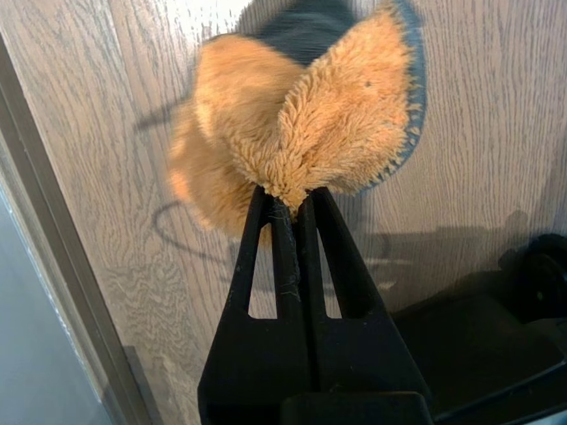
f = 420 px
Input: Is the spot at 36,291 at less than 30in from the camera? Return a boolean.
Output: True
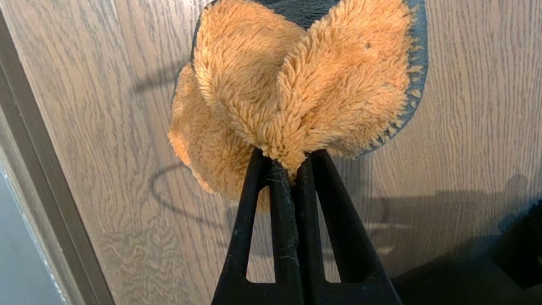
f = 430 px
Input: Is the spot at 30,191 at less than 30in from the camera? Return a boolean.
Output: True
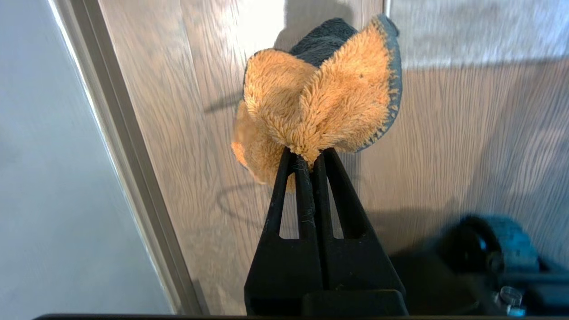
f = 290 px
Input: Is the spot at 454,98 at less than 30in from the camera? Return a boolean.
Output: True
